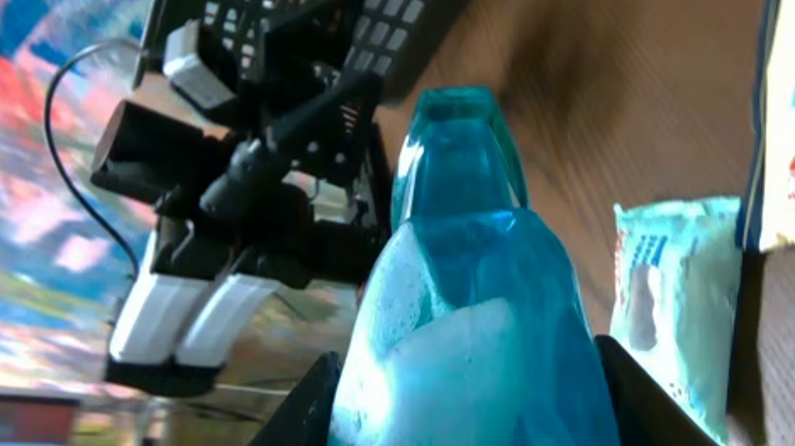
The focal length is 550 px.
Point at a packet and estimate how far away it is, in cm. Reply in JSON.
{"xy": [675, 256], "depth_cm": 27.2}
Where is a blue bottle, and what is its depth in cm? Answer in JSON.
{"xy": [472, 414], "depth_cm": 6.5}
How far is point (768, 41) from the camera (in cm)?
24.9
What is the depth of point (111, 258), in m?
1.33
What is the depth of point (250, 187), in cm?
41.9
